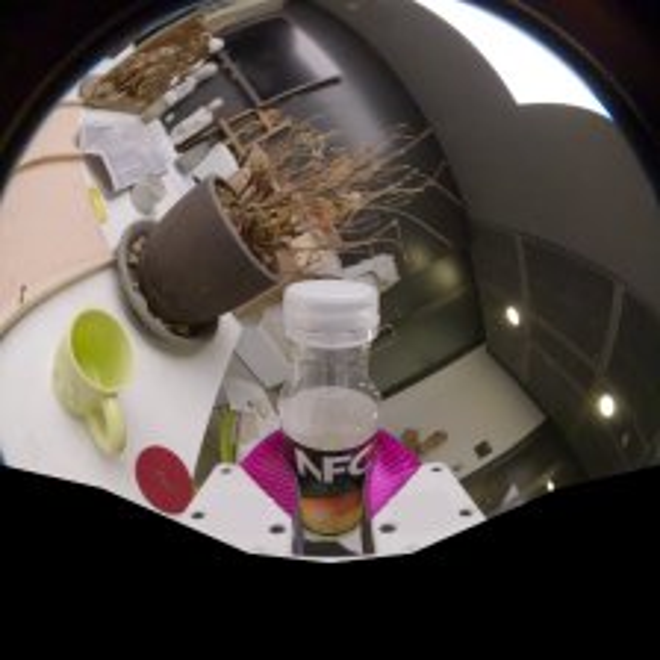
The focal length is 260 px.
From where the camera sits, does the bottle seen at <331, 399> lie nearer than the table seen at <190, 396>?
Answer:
Yes.
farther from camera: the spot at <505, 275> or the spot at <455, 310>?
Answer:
The spot at <455, 310>.
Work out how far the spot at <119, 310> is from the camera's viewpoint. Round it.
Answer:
28 cm.
